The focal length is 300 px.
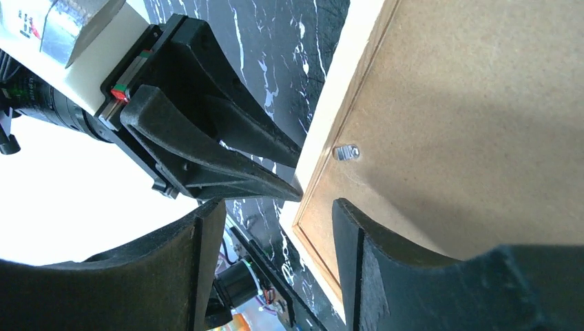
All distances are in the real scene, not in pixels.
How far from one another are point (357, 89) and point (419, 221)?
0.07 meters

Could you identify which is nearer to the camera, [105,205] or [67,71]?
[67,71]

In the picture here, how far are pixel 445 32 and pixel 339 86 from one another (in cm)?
4.9

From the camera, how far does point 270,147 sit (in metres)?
0.21

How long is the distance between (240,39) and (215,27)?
2.07 inches

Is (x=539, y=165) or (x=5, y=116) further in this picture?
(x=5, y=116)

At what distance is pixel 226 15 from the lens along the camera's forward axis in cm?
25.3

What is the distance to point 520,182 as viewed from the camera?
0.10 metres

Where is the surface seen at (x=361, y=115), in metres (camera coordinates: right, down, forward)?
(0.034, -0.026, 0.147)

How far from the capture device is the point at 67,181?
22.23 inches

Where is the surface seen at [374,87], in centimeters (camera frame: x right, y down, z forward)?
(3.7, -3.6, 13.5)

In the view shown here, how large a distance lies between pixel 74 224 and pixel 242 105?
0.60m

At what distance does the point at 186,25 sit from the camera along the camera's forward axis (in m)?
0.16

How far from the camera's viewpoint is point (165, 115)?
0.15 m

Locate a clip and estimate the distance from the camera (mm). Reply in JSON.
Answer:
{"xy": [346, 151], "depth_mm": 165}

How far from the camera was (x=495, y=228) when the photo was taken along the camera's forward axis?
11.0 cm

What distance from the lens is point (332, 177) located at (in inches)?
7.36

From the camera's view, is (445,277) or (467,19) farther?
(467,19)
